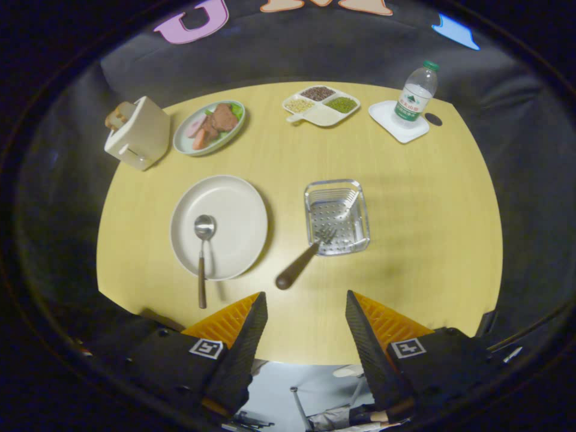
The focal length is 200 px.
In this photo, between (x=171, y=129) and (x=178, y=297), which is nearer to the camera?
(x=178, y=297)

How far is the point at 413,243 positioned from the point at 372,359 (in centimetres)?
30.5

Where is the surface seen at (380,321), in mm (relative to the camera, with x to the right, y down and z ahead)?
(51, 70, 89)

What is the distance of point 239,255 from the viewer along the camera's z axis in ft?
1.125

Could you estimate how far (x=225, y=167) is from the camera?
0.426 metres

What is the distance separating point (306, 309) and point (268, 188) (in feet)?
0.889

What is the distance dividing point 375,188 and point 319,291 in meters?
0.244

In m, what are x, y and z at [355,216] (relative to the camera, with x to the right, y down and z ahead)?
(0.113, 0.000, 0.317)

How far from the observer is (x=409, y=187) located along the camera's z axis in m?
0.338

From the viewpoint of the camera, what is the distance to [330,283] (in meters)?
0.306

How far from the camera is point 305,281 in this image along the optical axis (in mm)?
316

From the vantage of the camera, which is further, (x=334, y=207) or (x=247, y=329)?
(x=334, y=207)

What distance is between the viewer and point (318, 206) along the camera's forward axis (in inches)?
13.34

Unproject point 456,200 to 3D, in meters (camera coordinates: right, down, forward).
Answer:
(0.359, -0.045, 0.307)

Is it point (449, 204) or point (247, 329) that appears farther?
point (449, 204)

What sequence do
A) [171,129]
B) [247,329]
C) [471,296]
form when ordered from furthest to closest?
[171,129]
[471,296]
[247,329]

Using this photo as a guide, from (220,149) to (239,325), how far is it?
464 millimetres

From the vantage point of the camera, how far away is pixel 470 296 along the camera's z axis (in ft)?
0.779

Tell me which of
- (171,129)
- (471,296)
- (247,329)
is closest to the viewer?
(247,329)

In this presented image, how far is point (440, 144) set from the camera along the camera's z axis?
1.180ft

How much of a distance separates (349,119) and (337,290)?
0.444 metres

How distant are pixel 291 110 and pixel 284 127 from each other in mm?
64

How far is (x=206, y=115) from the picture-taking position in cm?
46.5
